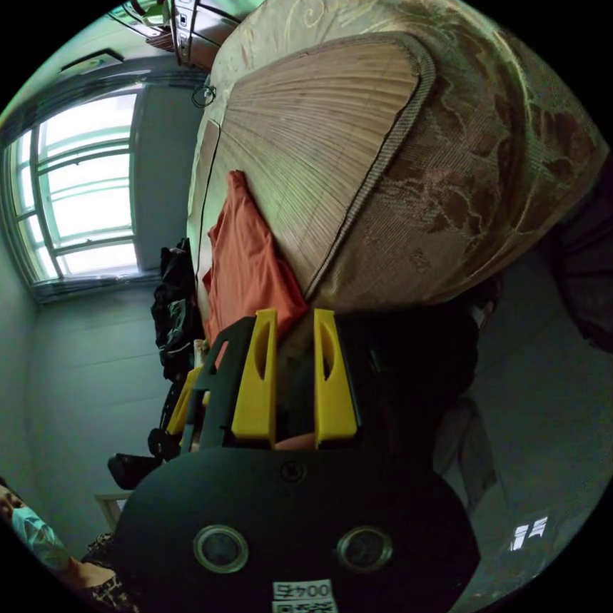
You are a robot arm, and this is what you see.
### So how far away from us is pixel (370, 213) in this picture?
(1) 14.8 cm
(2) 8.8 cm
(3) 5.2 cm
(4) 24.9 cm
(1) 14.8 cm

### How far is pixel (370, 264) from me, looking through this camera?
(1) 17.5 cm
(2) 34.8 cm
(1) 17.5 cm

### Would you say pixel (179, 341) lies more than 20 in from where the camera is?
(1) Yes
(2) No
(1) Yes

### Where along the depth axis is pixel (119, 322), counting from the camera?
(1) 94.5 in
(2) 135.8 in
(1) 94.5 in

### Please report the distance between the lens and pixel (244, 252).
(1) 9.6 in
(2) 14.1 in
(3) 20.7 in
(2) 14.1 in

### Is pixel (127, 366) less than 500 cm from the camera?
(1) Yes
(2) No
(1) Yes

